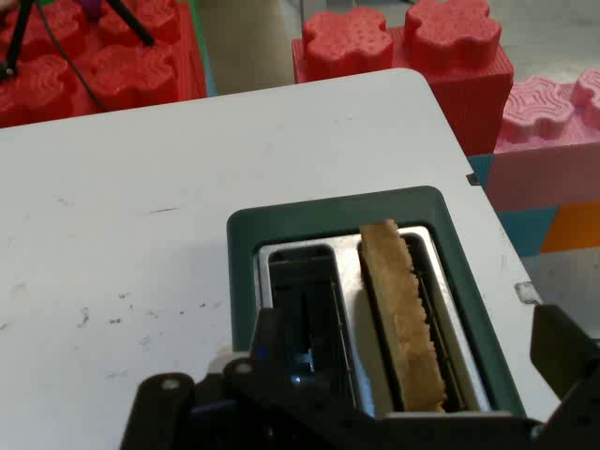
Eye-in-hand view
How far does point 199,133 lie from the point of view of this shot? About 624 millimeters
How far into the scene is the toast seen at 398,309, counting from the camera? About 219 millimeters
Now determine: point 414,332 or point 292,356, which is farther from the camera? Point 292,356
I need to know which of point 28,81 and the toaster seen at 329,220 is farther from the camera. Point 28,81
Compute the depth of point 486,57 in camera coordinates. About 804 millimeters
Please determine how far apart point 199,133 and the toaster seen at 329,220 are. About 348 millimeters
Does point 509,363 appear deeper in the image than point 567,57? Nope
